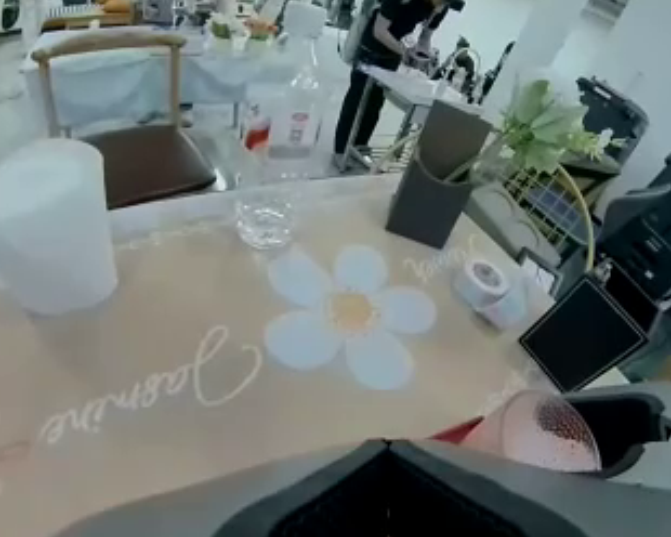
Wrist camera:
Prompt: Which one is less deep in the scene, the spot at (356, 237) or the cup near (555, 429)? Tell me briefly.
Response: Pretty sure it's the cup near (555, 429).

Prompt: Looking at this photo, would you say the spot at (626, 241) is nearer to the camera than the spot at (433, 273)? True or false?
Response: false

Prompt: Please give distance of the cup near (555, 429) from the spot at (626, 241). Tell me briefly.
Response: Just about 94.5 in.

